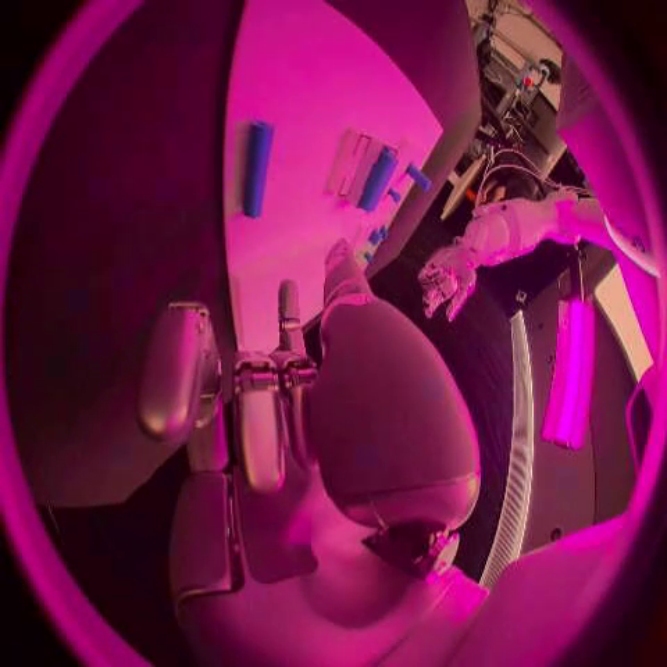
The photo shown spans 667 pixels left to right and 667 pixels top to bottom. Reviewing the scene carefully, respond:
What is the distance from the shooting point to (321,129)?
114 millimetres

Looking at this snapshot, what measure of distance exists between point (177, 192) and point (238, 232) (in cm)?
5.7

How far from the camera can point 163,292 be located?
0.11 m

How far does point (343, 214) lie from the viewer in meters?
0.23

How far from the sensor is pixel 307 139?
0.11 metres

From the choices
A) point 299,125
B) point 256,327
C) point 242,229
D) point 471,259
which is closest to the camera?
point 299,125

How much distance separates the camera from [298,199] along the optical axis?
6.05 inches

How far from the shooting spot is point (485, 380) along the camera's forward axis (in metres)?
1.41

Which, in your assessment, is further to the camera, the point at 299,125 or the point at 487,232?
the point at 487,232

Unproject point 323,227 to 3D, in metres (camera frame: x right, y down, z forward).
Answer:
(-0.006, -0.102, 0.213)

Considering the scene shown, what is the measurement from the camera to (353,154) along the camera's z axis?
0.14 meters

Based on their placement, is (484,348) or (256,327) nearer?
(256,327)

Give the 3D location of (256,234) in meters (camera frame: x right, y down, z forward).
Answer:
(-0.061, -0.068, 0.145)

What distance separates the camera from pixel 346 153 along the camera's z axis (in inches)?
5.65

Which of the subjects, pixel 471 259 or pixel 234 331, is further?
pixel 471 259

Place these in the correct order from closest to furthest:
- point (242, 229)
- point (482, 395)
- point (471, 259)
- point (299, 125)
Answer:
point (299, 125), point (242, 229), point (471, 259), point (482, 395)

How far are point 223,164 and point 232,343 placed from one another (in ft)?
0.63

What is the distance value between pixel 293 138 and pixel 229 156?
49mm

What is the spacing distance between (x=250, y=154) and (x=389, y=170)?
145mm

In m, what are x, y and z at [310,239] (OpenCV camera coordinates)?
(-0.021, -0.089, 0.211)

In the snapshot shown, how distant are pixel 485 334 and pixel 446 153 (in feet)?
6.66

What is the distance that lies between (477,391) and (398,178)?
1.72 m

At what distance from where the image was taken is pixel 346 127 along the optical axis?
0.13m
